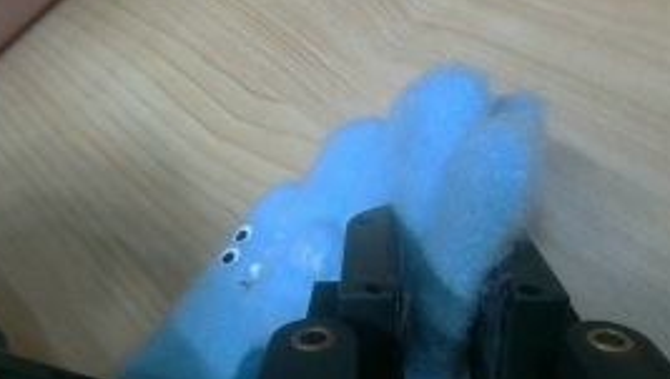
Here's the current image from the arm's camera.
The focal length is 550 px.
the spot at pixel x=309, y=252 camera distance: 104mm
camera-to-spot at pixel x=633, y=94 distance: 142mm
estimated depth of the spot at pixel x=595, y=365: 62mm
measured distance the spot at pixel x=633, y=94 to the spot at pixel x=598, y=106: 10mm
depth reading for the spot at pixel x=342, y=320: 73mm
